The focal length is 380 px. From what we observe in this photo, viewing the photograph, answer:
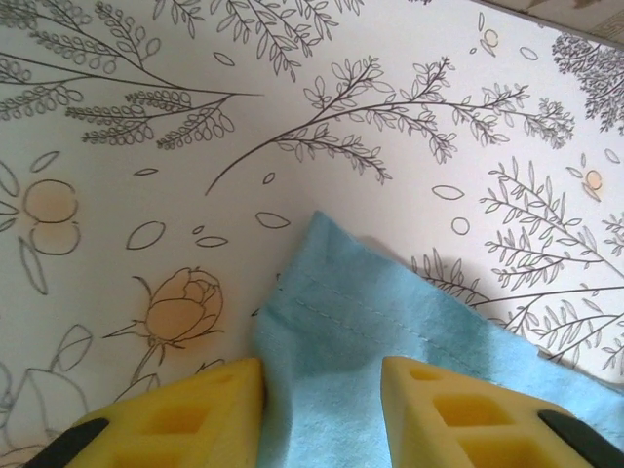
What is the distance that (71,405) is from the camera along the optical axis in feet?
0.273

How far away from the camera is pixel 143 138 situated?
0.303 ft

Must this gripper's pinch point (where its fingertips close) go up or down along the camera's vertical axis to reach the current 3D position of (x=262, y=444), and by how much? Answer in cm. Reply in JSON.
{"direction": "down", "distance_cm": 1.7}

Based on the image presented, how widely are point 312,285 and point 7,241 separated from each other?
70mm

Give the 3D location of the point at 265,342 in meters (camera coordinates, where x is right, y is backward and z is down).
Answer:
(-0.013, -0.096, 0.027)

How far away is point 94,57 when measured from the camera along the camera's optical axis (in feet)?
0.297

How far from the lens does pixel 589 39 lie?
0.475 feet

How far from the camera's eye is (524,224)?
126mm

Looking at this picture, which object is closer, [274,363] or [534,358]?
[274,363]

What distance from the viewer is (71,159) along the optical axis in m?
0.087

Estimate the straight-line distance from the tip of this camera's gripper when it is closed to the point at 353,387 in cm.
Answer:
1.1

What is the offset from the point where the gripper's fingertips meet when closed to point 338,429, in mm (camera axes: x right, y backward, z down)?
(4, -3, 16)

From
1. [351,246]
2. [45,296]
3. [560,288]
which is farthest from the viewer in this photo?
[560,288]

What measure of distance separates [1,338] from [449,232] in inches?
4.61

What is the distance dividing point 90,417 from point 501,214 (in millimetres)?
122

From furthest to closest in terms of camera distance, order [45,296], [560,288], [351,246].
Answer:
[560,288]
[351,246]
[45,296]

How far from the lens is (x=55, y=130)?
87mm

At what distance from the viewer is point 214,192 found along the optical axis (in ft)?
0.317

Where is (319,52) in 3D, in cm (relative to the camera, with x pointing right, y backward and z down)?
(0.1, -10.9, -5.3)

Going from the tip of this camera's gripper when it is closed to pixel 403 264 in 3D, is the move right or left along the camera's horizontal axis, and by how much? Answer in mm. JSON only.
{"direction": "right", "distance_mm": 24}

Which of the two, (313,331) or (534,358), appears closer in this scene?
(313,331)

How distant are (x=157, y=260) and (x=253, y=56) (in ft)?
0.197

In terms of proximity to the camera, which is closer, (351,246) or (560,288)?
(351,246)

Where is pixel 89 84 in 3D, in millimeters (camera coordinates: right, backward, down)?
(-54, -90, -36)

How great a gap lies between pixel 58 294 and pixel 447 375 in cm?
8.6

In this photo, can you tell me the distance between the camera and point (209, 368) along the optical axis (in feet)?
0.304
